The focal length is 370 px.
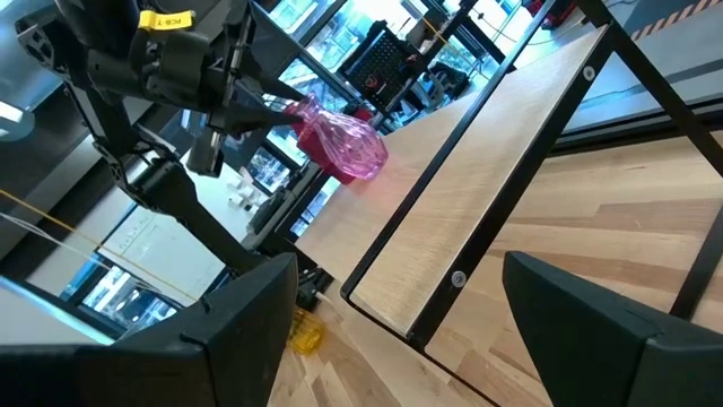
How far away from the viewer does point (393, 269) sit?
21.3 centimetres

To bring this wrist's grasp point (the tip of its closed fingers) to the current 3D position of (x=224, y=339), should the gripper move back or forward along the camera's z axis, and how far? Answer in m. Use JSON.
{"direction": "back", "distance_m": 0.047}

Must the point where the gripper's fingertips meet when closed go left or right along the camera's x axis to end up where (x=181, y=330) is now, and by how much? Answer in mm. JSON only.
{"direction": "left", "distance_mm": 42}

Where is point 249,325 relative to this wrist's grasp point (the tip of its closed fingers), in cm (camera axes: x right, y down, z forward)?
(-3.4, 0.5, -3.8)

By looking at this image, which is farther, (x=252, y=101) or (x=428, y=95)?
(x=428, y=95)

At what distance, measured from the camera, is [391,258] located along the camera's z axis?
0.224 meters

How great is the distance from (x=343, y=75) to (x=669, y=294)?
2.493 metres

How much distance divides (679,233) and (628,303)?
9.53 inches

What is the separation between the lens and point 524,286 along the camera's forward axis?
9.4 cm

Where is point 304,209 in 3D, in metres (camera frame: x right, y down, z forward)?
(-0.218, 0.018, 1.238)

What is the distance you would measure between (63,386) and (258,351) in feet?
0.143

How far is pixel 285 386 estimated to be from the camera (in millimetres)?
612

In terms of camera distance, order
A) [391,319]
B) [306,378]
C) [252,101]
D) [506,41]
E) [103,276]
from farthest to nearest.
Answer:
[506,41] > [103,276] > [306,378] > [252,101] > [391,319]

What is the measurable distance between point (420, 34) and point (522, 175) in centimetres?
294.3

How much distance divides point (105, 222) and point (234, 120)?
315.4cm

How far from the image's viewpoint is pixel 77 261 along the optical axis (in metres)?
2.870

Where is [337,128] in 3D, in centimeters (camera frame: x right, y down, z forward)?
(-3.4, -8.1, 39.3)

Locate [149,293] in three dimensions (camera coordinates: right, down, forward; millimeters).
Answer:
(-1843, 747, 3052)

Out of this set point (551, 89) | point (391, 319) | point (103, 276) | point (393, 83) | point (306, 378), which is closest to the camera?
point (391, 319)

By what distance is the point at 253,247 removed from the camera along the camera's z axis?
114.8 centimetres

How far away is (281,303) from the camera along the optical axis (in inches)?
3.49

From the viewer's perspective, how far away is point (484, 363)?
1.021ft

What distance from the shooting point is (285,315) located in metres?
0.092

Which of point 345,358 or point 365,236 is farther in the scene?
point 345,358

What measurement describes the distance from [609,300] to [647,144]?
33.3 cm

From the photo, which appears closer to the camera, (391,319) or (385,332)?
(391,319)

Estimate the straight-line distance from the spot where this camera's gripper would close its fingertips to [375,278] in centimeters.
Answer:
11.9
